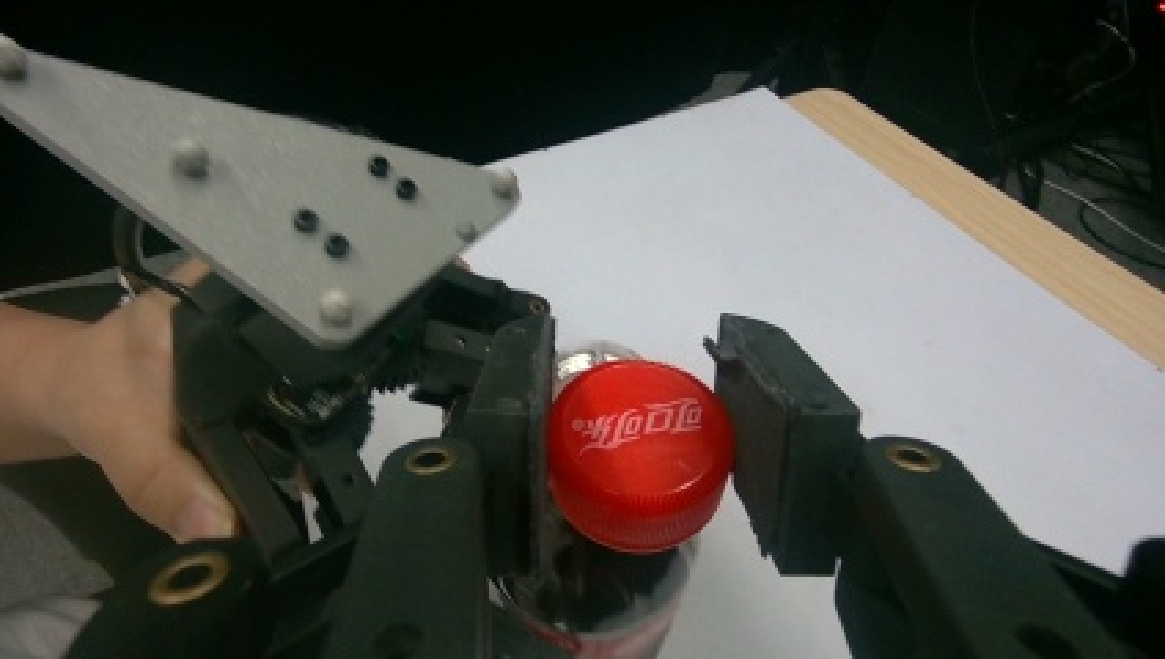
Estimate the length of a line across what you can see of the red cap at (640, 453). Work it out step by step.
Real span: about 3.0 cm
Opposite edges: (640, 361), (640, 550)
Apparent span = 550 - 361 = 189 px
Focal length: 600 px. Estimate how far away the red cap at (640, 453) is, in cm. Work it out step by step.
Distance = focal length * real span / apparent span = 600 * 3.0 / 189 = 9.5 cm
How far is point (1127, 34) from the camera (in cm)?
143.0
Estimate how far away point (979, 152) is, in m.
1.413
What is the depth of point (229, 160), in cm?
11.0
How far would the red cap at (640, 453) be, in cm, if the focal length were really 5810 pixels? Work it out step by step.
Distance = focal length * real span / apparent span = 5810 * 3.0 / 189 = 92.2 cm
